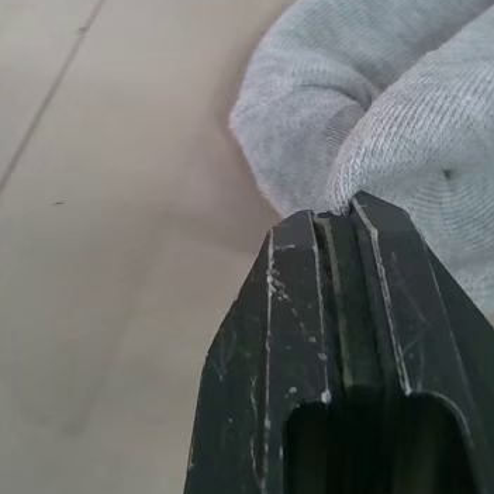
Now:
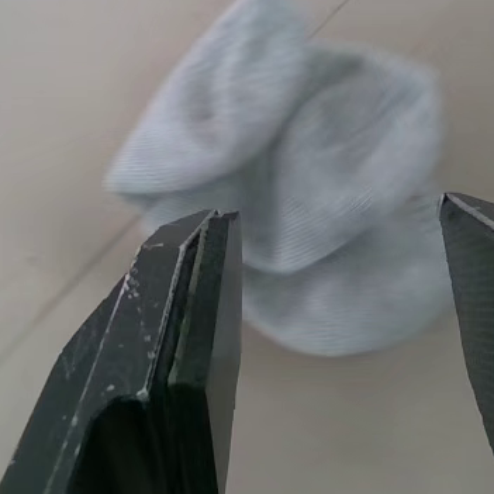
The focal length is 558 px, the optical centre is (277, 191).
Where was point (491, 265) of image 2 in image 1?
on the gripper
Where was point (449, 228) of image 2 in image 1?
on the gripper
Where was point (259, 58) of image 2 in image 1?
moved
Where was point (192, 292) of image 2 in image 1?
on the gripper
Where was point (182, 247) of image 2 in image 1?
on the gripper
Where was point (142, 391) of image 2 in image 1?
on the gripper
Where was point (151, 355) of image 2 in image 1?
on the gripper
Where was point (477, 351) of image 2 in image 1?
on the gripper
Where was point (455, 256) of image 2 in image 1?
on the gripper
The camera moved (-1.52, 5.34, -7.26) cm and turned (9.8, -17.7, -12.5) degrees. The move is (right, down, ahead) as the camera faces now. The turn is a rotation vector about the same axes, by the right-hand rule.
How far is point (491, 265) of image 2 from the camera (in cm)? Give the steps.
In image 1: it moves with the camera, so can't triangulate
Estimated depth: about 7.7 cm
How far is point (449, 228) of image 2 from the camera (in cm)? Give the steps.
In image 1: it moves with the camera, so can't triangulate
Estimated depth: about 9.7 cm
